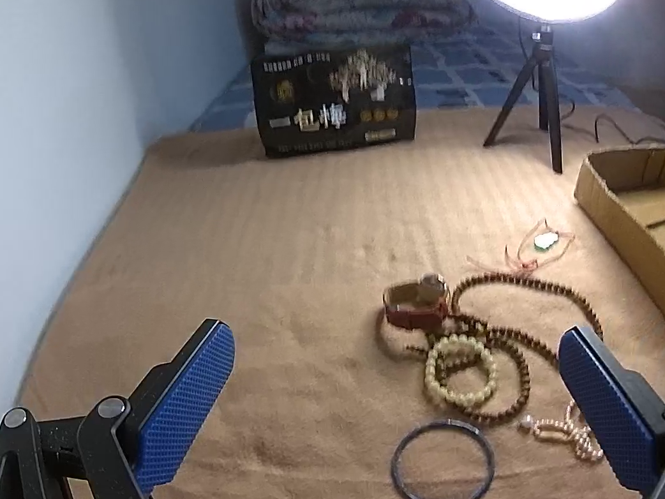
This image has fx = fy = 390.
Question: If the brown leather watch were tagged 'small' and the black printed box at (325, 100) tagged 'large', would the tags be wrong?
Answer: no

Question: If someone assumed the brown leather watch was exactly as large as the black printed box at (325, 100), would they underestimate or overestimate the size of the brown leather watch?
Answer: overestimate

